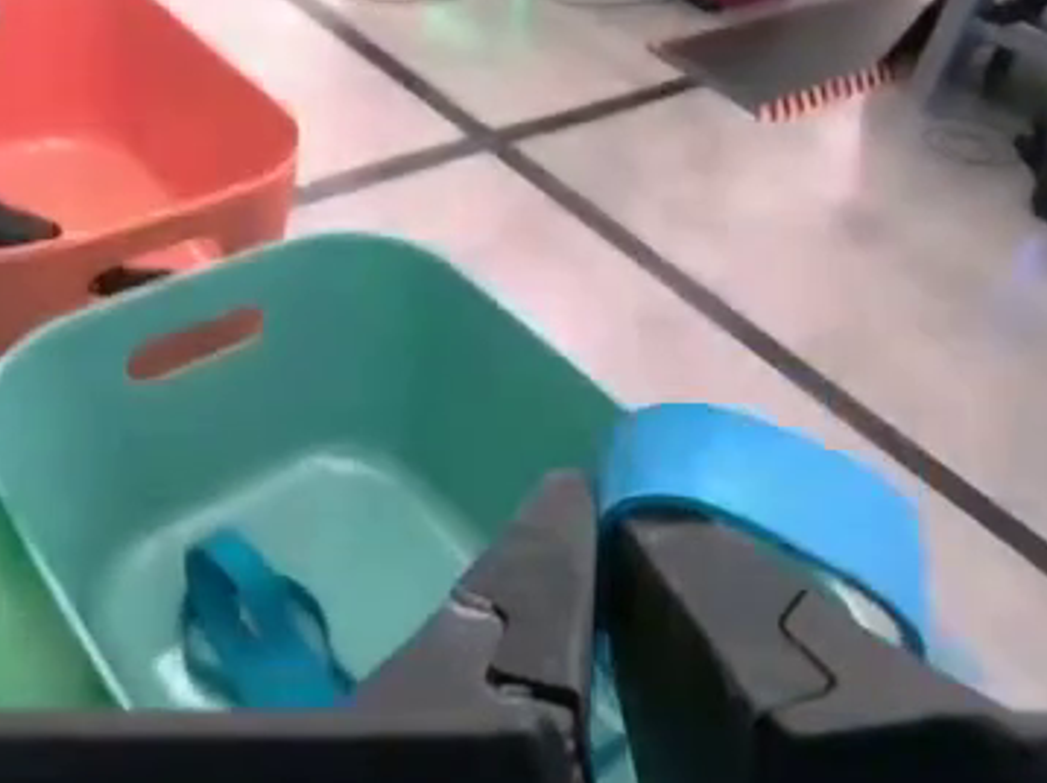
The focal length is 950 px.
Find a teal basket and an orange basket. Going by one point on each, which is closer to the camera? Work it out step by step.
Teal basket: pixel (305, 398), depth ≈ 42.4 cm
Orange basket: pixel (1, 71), depth ≈ 56.3 cm
Depths: 42.4 < 56.3
Answer: teal basket
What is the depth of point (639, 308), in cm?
201.7
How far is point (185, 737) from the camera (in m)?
0.035
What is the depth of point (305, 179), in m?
2.172
